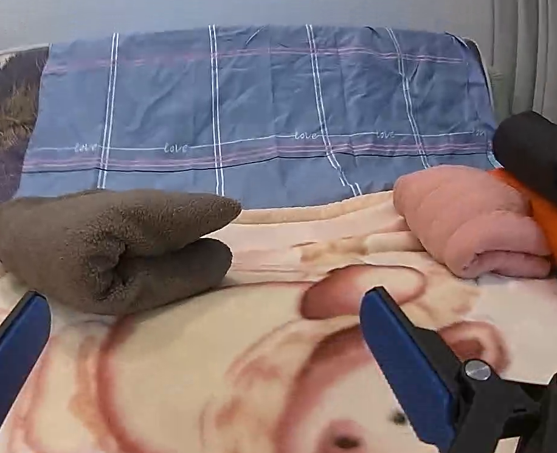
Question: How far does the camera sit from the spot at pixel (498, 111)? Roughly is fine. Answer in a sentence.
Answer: The spot at pixel (498, 111) has a depth from the camera of 1146 mm.

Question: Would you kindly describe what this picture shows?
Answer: Two folded or rolled bundles of soft fabric lie on a patterned blanket, with a blue cloth draped behind them and gripper fingers at the edges of the view.

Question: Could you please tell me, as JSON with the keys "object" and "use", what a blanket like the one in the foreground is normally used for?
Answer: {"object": "blanket", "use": "keeping someone warm, especially in bed"}

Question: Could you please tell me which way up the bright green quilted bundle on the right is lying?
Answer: That bundle is pink, not green.

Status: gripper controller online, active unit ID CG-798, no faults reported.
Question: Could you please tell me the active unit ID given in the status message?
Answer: The active unit ID is CG-798.

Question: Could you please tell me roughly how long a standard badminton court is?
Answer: About 13.4 metres

